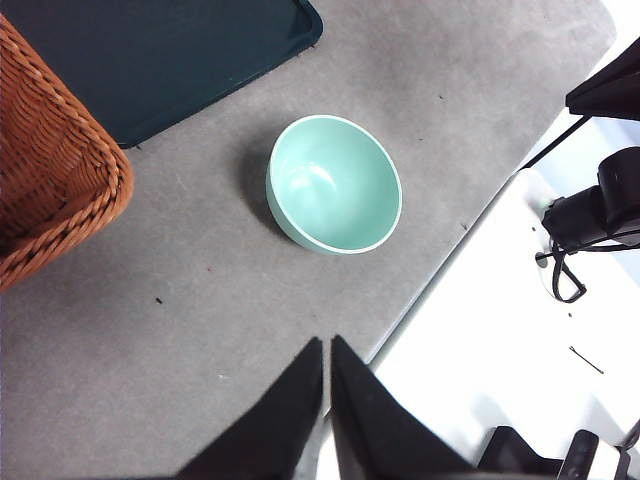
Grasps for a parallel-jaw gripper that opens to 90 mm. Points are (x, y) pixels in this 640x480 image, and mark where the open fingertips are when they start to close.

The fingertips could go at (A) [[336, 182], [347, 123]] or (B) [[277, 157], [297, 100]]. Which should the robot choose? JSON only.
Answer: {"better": "A", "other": "finger_hits_object"}

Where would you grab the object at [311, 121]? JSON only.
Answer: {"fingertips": [[278, 267], [303, 217]]}

